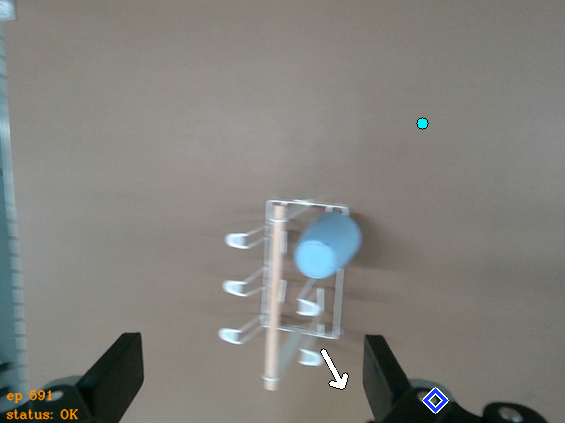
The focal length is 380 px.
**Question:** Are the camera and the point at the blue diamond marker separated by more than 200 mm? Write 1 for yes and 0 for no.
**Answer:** 0

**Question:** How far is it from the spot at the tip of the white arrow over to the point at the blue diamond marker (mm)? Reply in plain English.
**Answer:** A string stretched from the spot at the tip of the white arrow to the point at the blue diamond marker would measure 618 mm.

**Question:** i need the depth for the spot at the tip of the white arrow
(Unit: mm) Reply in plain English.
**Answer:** Relative to the camera, the spot at the tip of the white arrow sits at a depth of 661 mm.

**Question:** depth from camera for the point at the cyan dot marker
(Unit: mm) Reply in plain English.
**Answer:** Along the camera's viewing axis, the point at the cyan dot marker is 573 mm out.

